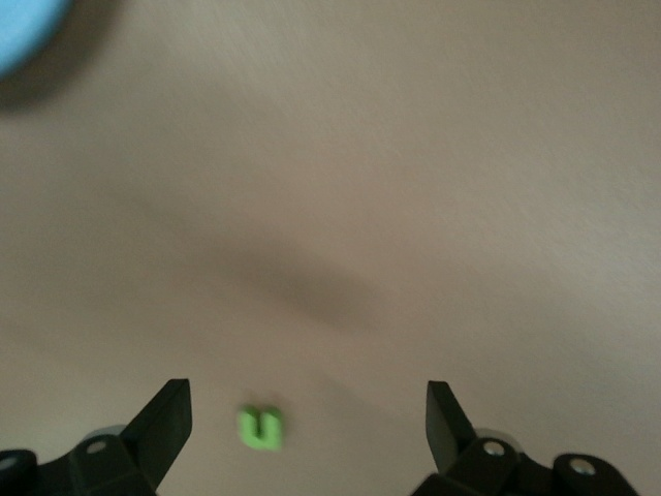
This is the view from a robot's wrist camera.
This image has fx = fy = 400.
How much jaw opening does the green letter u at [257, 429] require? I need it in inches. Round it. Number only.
1
